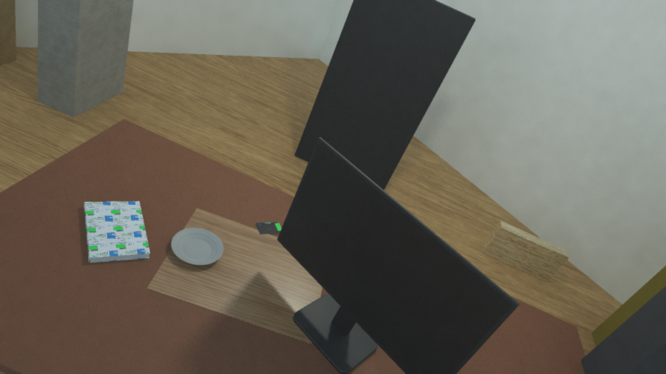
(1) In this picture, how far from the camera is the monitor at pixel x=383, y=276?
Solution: 1.14 metres
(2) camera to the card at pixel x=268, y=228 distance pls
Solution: 1.55 metres
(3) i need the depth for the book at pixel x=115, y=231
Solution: 1.28 metres
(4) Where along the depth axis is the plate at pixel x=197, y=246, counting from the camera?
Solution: 1.37 metres
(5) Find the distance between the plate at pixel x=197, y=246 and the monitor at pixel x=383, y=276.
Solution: 0.58 metres
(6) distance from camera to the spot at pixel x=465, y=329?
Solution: 1.02 metres
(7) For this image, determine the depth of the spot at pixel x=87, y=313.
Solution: 1.09 metres
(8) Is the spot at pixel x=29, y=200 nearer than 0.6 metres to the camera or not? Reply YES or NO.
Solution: NO
